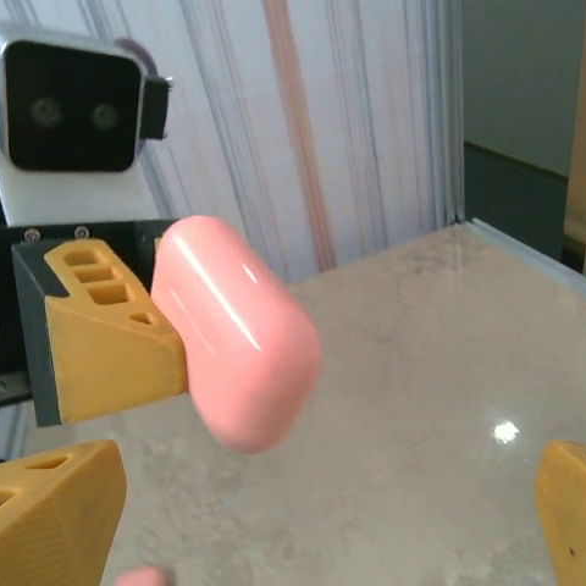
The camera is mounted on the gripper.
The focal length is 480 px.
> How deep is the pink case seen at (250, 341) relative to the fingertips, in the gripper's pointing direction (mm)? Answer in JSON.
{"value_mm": 19}
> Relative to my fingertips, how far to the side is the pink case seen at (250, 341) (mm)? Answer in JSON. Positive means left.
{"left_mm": 17}
